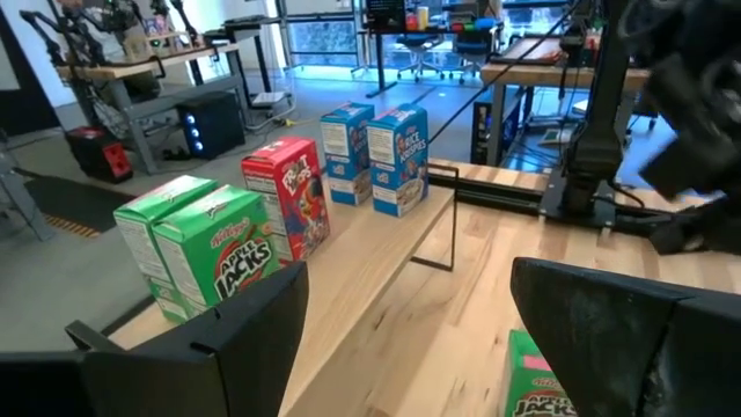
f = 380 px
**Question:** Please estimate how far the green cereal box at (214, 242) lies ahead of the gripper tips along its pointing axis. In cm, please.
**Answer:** 15.1 centimetres

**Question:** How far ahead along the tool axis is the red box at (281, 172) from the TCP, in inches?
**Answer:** 10.0 inches

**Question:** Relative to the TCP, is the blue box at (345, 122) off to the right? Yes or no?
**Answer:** No

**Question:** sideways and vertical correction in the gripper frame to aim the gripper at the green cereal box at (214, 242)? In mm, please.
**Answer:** Left: 127 millimetres, down: 58 millimetres

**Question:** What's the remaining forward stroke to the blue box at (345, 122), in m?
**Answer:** 0.365 metres

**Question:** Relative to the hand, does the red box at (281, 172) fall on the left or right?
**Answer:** Left

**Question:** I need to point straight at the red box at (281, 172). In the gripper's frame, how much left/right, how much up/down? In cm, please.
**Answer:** Left: 9.9 centimetres, down: 3.1 centimetres

